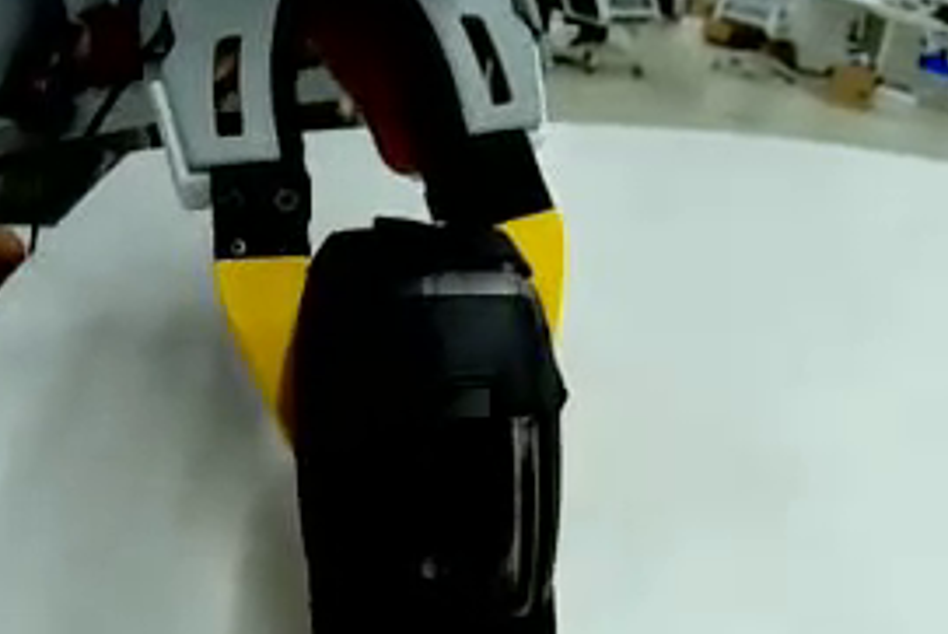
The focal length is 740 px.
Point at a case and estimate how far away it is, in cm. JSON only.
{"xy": [428, 478], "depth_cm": 11.4}
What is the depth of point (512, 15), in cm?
17.7
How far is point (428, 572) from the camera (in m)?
0.116
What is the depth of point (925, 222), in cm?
37.5
